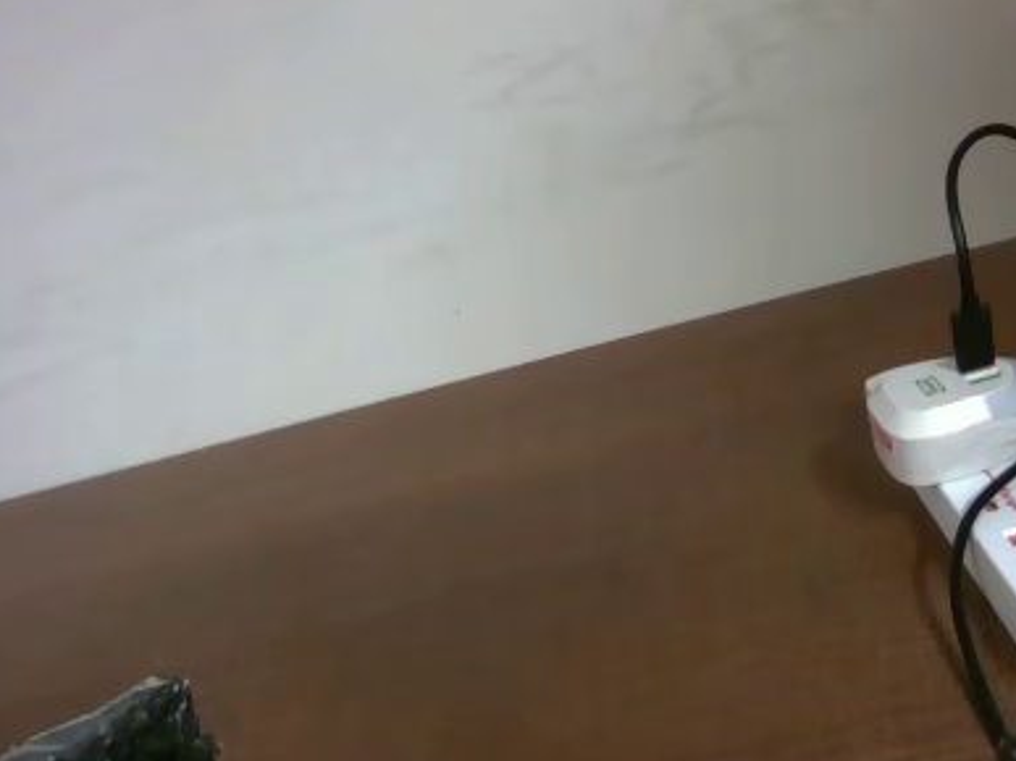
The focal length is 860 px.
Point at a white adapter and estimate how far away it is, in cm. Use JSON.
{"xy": [956, 426], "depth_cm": 34.4}
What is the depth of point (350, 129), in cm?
55.3
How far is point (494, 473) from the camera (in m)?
0.505
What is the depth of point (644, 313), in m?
0.626
